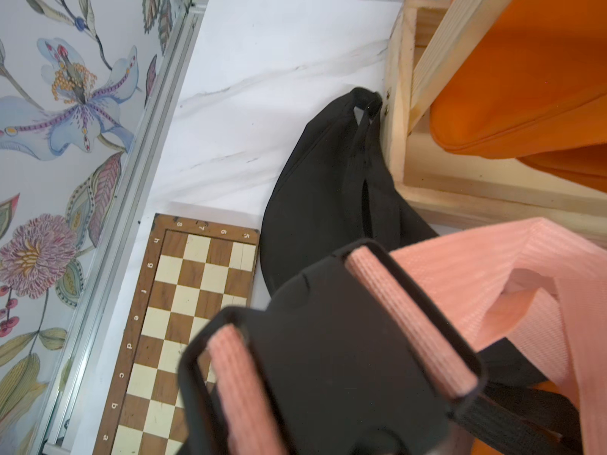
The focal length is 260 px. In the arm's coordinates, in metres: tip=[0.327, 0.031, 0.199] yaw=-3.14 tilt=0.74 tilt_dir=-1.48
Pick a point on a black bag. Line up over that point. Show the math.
Black bag: pixel (336, 201)
Going straight down, the gripper lands at: (282, 320)
Error right in the picture ≈ 0.057 m
Error up in the picture ≈ 0.111 m
Picture right, in the arm's axes = (cos(yaw), sin(yaw)) = (cos(-3.14), sin(-3.14)) = (-1.000, -0.002)
Picture up, in the arm's axes = (-sin(yaw), cos(yaw)) = (0.002, -1.000)
Move = error right × picture right + error up × picture up = 0.057 × (-1.000, -0.002) + 0.111 × (0.002, -1.000) = (-0.057, -0.111) m
New position = tip + move = (0.327, 0.031) + (-0.057, -0.111) = (0.270, -0.080) m
Length of the move = √((-0.057)² + (-0.111)²) = 0.125 m
Already lined up (within 0.02 m)? 0.125 ≥ 0.02, so no
